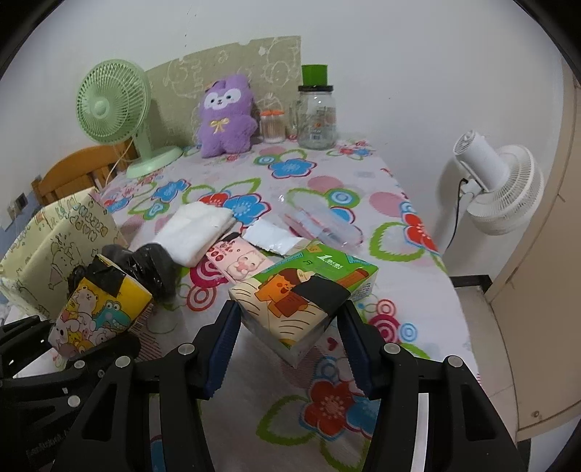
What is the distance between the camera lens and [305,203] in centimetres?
24.0

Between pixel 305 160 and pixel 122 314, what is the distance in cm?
37.8

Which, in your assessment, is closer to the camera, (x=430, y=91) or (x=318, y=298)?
(x=318, y=298)

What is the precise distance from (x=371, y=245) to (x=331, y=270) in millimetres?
122

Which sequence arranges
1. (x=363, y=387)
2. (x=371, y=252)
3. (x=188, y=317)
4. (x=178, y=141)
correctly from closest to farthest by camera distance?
(x=363, y=387)
(x=188, y=317)
(x=371, y=252)
(x=178, y=141)

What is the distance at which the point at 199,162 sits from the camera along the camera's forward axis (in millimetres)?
441

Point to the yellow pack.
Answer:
(97, 308)

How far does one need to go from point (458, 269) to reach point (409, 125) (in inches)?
30.80

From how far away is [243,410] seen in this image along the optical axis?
0.117 m

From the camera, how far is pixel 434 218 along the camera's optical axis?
0.677m

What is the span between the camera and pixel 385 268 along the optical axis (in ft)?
0.646

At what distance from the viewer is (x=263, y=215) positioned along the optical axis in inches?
10.59

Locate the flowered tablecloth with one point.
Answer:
(362,399)

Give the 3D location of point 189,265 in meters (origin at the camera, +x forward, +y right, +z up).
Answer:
(0.202, -0.096, -0.016)

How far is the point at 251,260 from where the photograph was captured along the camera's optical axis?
201 millimetres

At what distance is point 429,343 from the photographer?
138mm

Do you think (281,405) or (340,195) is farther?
(340,195)

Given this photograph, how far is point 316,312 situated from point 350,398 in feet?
0.257

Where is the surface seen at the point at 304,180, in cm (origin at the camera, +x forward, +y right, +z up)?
(32.9, 2.3, 10.3)
